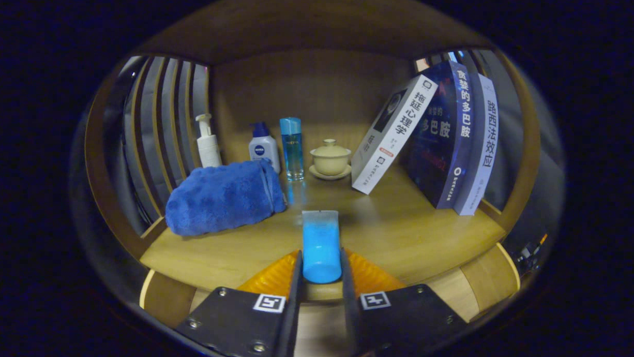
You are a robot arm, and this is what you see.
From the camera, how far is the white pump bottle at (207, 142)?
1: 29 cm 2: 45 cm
1
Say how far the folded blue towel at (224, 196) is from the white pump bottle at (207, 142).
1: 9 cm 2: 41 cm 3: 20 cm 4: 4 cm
3
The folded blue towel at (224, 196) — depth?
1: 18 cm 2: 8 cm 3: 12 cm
1
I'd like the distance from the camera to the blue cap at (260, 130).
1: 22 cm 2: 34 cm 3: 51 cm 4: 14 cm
2
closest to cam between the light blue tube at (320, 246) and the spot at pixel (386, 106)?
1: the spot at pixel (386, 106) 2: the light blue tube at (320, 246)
2
